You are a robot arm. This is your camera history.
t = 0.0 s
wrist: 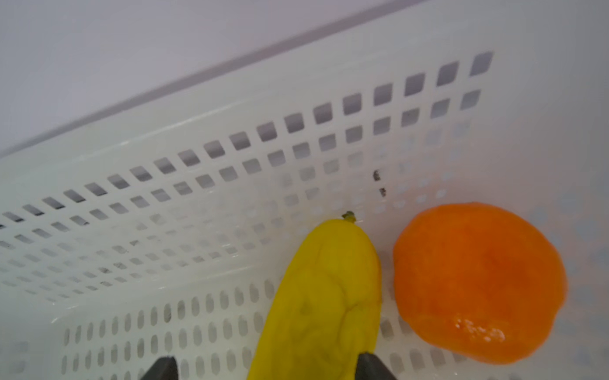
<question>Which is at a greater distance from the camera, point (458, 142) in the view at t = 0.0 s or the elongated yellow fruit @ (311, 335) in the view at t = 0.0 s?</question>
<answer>point (458, 142) in the view at t = 0.0 s</answer>
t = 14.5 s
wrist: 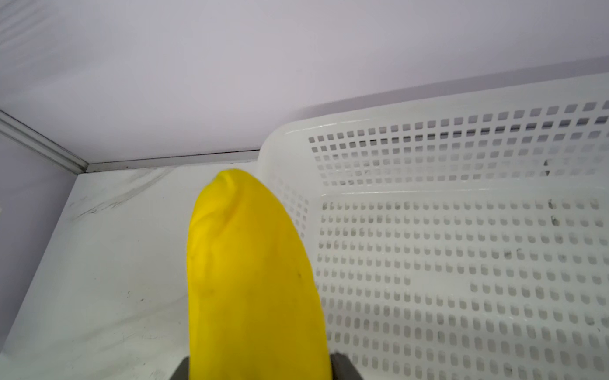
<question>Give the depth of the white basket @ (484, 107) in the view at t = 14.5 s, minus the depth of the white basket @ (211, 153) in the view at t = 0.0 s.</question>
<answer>15.8 centimetres</answer>
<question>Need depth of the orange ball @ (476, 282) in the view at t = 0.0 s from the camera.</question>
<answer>12.1 centimetres</answer>
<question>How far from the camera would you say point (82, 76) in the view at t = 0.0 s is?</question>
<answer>13.9 centimetres</answer>
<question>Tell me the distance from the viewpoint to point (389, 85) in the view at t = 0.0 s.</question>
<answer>10.8 centimetres</answer>
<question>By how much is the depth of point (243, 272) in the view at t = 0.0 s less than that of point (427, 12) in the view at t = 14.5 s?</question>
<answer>9.7 centimetres</answer>
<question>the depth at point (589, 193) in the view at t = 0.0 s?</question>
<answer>12.2 centimetres</answer>
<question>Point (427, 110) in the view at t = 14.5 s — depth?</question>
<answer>28.4 centimetres</answer>
